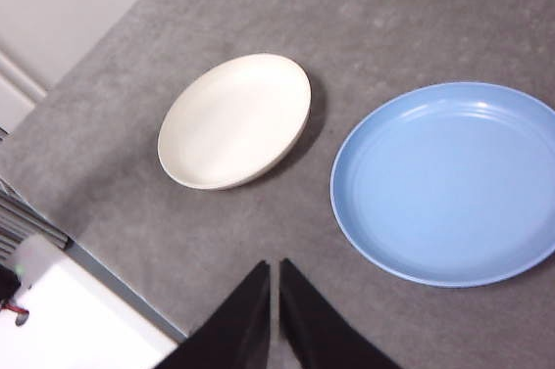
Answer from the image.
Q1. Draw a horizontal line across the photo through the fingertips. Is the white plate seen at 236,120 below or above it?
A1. above

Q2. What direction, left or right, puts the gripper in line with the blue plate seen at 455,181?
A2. right

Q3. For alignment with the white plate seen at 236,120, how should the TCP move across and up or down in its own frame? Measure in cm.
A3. left: 4.4 cm, then down: 6.9 cm

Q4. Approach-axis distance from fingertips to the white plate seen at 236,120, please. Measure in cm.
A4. 42.3 cm

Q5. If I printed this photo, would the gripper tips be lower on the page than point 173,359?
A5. no

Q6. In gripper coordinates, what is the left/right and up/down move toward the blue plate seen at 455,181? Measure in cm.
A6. right: 15.8 cm, then down: 7.8 cm

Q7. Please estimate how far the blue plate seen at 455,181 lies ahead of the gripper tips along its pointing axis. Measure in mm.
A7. 250 mm

